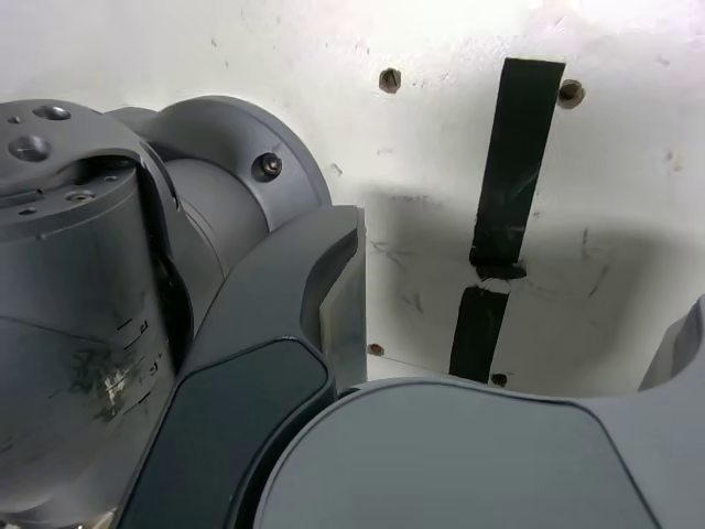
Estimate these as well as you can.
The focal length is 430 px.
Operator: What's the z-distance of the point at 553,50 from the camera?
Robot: 136 millimetres
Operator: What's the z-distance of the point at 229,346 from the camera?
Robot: 76 millimetres
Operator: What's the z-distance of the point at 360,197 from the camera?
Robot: 182 millimetres
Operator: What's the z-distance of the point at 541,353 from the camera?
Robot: 192 millimetres
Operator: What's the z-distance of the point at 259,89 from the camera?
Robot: 173 millimetres
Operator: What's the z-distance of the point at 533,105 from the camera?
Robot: 145 millimetres
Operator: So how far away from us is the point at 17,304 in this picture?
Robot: 90 millimetres
